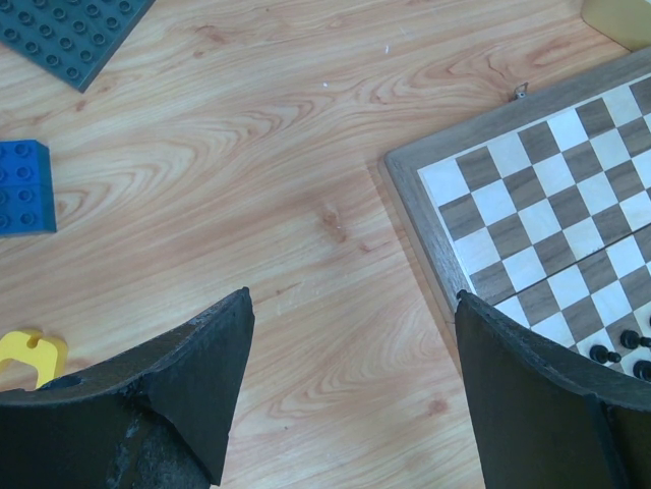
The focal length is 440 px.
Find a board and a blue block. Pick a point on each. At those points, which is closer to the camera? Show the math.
Board: pixel (570, 213), depth ≈ 36.6 cm
Blue block: pixel (21, 214), depth ≈ 29.3 cm
Comparison: 29.3 < 36.6
Closer: blue block
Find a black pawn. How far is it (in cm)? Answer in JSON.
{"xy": [633, 340], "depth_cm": 36.3}
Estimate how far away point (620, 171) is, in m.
0.38
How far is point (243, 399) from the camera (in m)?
0.33
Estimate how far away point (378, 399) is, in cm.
34.9
